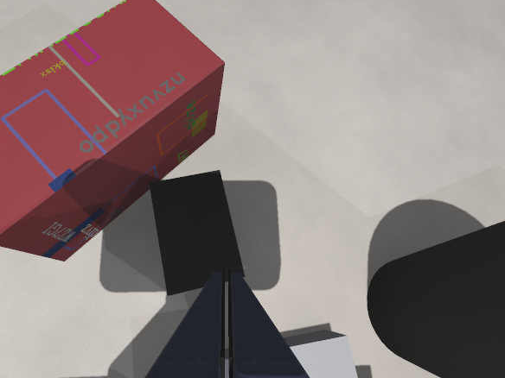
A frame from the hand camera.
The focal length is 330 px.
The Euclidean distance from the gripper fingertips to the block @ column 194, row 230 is 4.0 centimetres.
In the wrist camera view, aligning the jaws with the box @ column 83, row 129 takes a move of 4.7 centimetres left and 4.3 centimetres up.
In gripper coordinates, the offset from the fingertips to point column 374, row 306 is 6.8 centimetres right, 4.3 centimetres down and 4.1 centimetres forward.
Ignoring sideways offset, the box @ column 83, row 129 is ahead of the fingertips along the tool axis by 2.7 centimetres.
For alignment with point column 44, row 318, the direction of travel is left.
